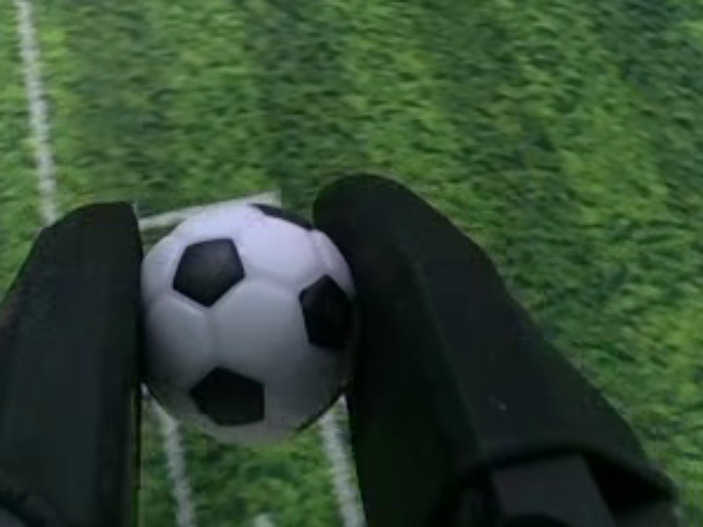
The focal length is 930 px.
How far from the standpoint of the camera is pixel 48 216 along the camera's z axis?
124 mm

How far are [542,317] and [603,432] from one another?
5.9 cm

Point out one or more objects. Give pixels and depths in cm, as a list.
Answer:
- tiny black-and-white soccer ball [244,315]: 8.1 cm

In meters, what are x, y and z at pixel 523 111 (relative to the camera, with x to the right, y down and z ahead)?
(0.024, -0.022, 0.136)

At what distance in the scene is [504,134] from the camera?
13.4 centimetres

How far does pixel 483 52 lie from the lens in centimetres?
13.8

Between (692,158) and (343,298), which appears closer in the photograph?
(343,298)

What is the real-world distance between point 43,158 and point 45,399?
72 mm

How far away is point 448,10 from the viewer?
14.0 cm

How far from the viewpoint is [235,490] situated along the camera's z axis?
11.6 centimetres

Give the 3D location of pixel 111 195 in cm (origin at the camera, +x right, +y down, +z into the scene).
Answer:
(-3.3, -0.9, 12.6)

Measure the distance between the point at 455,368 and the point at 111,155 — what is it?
0.076m

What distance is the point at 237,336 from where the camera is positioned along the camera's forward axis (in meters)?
0.081

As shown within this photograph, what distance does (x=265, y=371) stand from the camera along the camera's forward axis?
8.2 cm

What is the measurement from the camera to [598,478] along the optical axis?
6.7 cm

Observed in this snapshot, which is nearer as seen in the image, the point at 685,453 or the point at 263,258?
the point at 263,258
